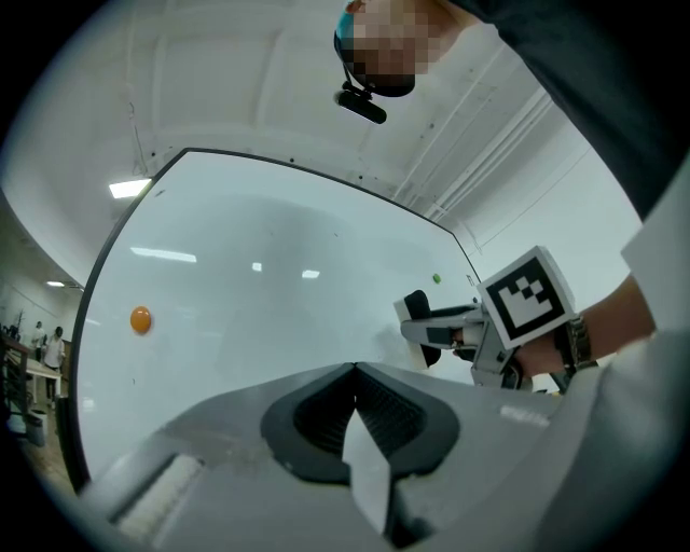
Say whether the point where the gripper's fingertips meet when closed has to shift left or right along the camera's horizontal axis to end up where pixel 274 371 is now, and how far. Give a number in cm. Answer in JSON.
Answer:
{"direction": "left", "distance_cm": 9.6}

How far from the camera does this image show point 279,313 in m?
0.206

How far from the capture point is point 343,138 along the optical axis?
5.902 ft

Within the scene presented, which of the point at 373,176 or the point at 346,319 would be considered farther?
the point at 373,176

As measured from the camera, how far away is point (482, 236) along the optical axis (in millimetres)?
1872

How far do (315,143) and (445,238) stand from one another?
85.15 inches

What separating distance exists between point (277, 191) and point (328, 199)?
12.8 cm

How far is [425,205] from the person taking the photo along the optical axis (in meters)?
2.351

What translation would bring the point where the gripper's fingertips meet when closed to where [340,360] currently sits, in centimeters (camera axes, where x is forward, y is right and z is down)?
(10.2, -2.0, 6.0)

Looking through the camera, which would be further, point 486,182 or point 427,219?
point 486,182

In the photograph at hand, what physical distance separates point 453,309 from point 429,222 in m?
0.630

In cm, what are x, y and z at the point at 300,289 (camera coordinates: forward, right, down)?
(23.8, -7.3, 1.6)

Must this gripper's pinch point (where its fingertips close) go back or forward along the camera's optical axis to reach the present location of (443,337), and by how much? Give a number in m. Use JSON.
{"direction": "forward", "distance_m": 0.048}

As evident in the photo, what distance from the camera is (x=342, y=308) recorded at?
25.6 cm

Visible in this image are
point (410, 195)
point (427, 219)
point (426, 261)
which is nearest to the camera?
point (426, 261)

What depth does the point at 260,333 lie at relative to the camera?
181 millimetres

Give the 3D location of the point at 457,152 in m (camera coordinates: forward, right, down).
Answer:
(1.750, 1.594, -1.858)

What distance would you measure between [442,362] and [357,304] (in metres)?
0.234

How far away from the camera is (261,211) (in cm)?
27.4

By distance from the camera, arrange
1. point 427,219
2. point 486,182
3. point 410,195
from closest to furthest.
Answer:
point 427,219, point 486,182, point 410,195

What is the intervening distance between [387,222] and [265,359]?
1.528 ft

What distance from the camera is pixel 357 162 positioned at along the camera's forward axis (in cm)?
210.9

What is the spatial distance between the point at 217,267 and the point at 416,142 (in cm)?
294.3

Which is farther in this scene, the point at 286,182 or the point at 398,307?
the point at 286,182

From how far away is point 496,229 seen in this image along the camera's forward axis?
1.686 meters

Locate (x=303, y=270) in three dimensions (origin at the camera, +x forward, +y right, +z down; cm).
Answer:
(25.8, -7.3, -1.5)

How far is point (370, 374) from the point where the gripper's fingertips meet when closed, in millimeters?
22
